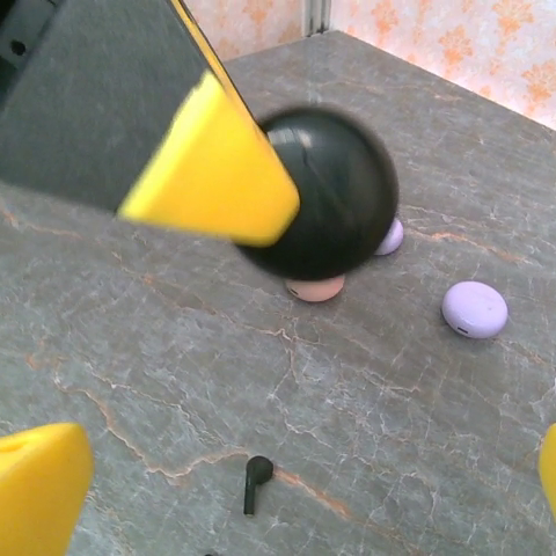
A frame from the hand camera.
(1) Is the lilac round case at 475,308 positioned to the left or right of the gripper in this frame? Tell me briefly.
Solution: From what I can see, right.
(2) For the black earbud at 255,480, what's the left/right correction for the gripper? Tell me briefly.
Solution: For the black earbud at 255,480: 1.4 inches to the left.
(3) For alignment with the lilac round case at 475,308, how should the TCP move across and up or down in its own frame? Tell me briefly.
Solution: Move 4.8 inches to the right and 4.0 inches down.
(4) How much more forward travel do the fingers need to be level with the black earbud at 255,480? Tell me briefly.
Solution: 4.5 inches.
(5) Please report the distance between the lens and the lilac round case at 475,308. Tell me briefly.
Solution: It's 13.5 inches away.
